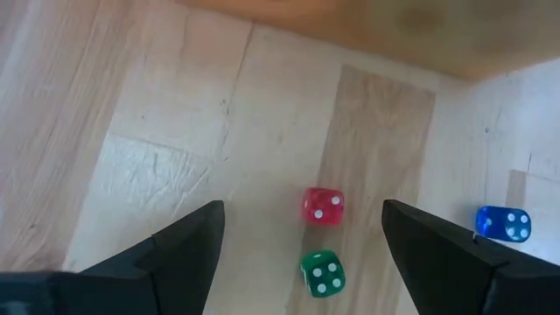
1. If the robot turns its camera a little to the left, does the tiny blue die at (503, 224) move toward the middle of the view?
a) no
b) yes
a)
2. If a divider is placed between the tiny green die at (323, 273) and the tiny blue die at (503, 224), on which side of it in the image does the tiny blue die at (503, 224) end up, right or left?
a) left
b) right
b)
